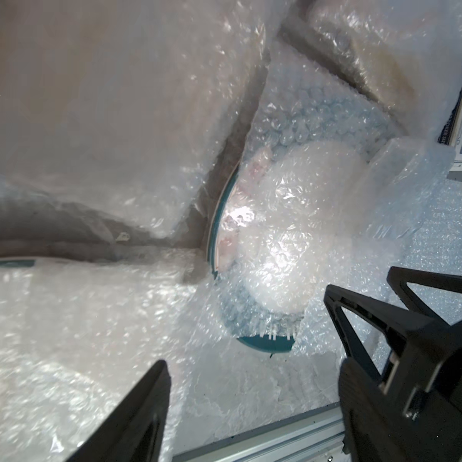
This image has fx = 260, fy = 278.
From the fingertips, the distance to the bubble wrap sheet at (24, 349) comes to 11.8 cm.
